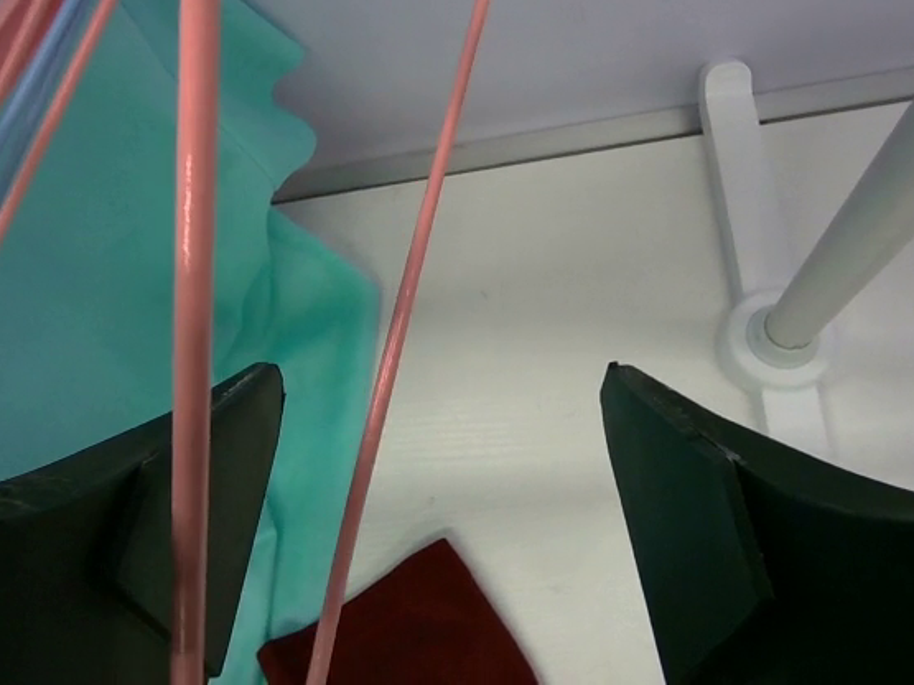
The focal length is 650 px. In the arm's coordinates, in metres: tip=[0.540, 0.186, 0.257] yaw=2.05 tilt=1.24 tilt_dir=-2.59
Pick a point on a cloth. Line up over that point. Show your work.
Cloth: pixel (420, 626)
Where the gripper would land: (530, 478)
Gap right in the image ~ -0.062 m
Gap up in the image ~ -0.078 m
Image right, in the arm's axes = (cos(yaw), sin(yaw)) = (cos(2.05), sin(2.05)) = (-0.461, 0.887)
Image up, in the arm's axes = (-sin(yaw), cos(yaw)) = (-0.887, -0.461)
Move = gap right * image right + gap up * image up = -0.062 * (-0.461, 0.887) + (-0.078) * (-0.887, -0.461) = (0.098, -0.019) m
New position = tip + move = (0.540, 0.186) + (0.098, -0.019) = (0.638, 0.167) m
Distance to move = sqrt(0.098**2 + (-0.019)**2) = 0.100 m
Already lined up (within 0.02 m)? 0.100 >= 0.02, so no
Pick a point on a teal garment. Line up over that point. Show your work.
Teal garment: pixel (58, 359)
Where the gripper would land: (530, 478)
Gap right in the image ~ -0.205 m
Gap up in the image ~ 0.043 m
Image right, in the arm's axes = (cos(yaw), sin(yaw)) = (cos(2.05), sin(2.05)) = (-0.461, 0.887)
Image up, in the arm's axes = (-sin(yaw), cos(yaw)) = (-0.887, -0.461)
Move = gap right * image right + gap up * image up = -0.205 * (-0.461, 0.887) + 0.043 * (-0.887, -0.461) = (0.056, -0.202) m
New position = tip + move = (0.540, 0.186) + (0.056, -0.202) = (0.596, -0.016) m
Distance to move = sqrt(0.056**2 + (-0.202)**2) = 0.210 m
Already lined up (within 0.02 m)? 0.210 >= 0.02, so no
